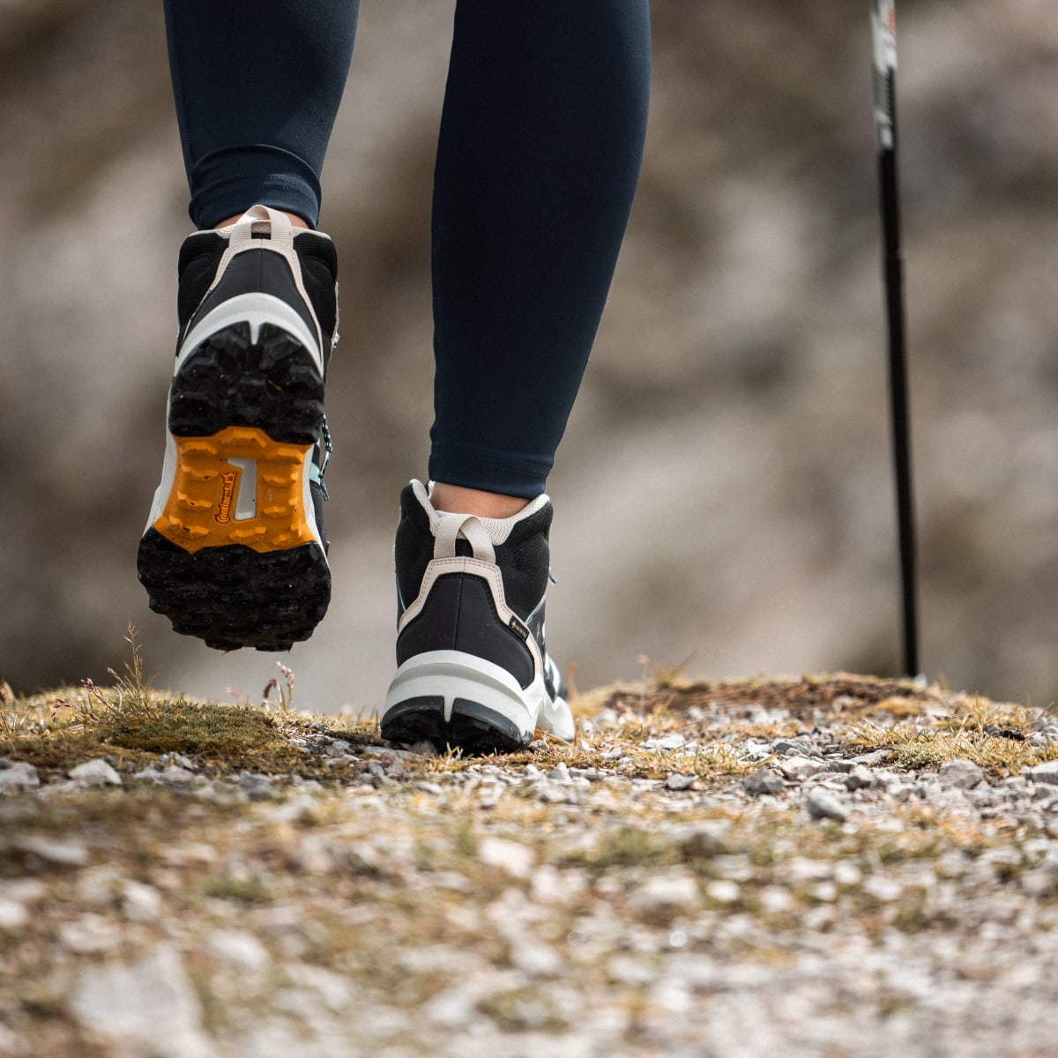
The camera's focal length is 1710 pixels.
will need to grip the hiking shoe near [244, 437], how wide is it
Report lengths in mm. 91
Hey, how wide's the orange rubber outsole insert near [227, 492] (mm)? 76
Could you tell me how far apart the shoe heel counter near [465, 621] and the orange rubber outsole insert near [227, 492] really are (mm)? 164
